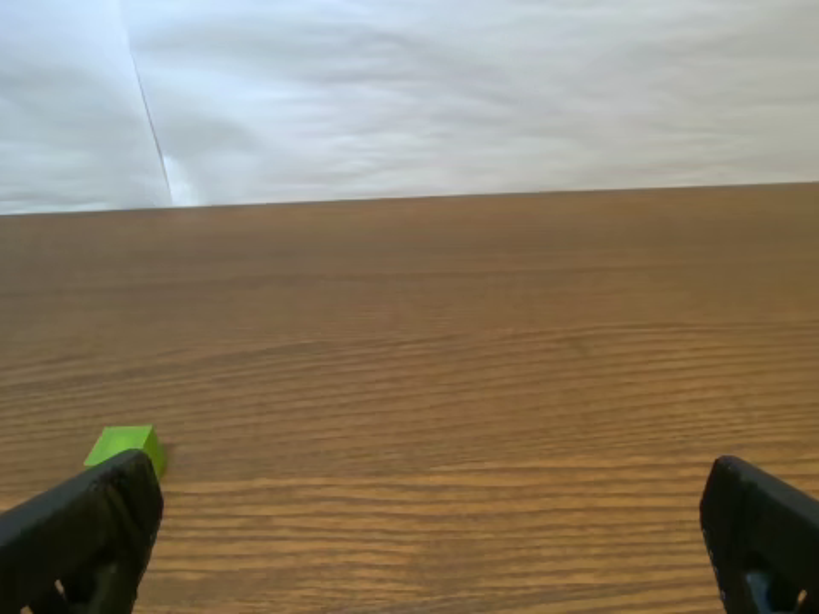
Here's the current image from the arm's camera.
The gripper's remaining advance to be level with the green cube @ <120, 437> is 16 cm.
Relative to the gripper, the green cube @ <120, 437> is on the left.
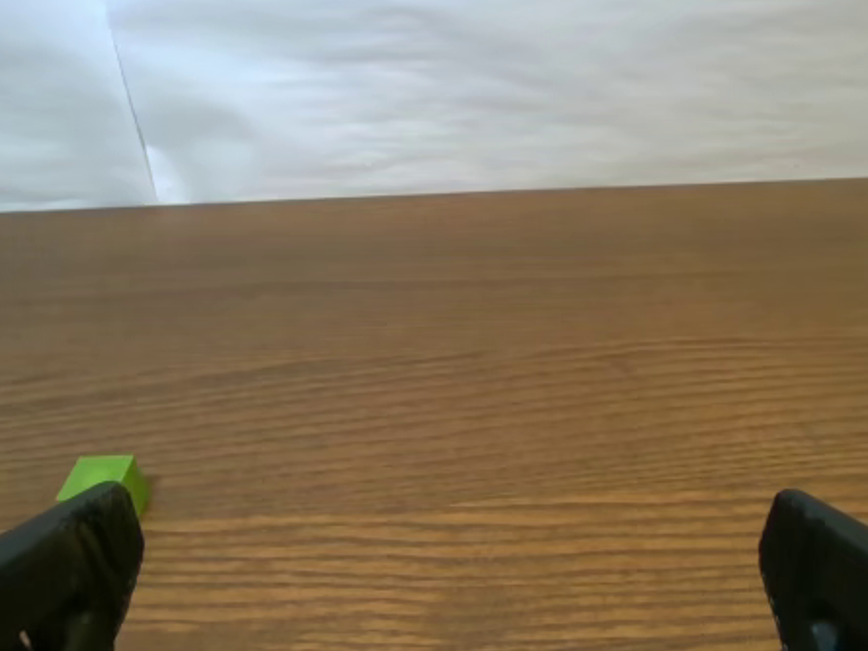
The gripper's remaining advance to be level with the green cube @ <100, 468> is 16 cm.
Relative to the gripper, the green cube @ <100, 468> is on the left.
